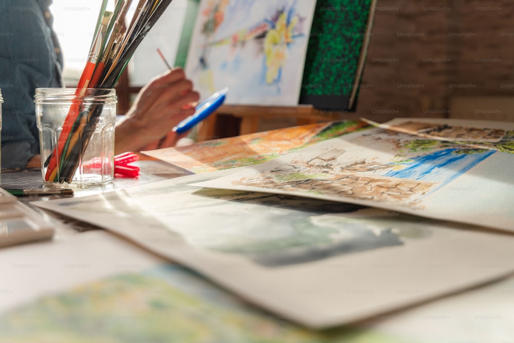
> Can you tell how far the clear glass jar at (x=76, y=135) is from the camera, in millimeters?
750 millimeters
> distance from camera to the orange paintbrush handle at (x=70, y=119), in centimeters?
74.9 centimeters
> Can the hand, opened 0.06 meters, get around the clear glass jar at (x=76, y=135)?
Nope
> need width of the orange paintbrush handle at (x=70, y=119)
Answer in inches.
0.4 inches
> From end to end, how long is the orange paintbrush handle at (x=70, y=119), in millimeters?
136 millimeters
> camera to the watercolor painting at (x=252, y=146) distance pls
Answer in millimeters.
913 millimeters
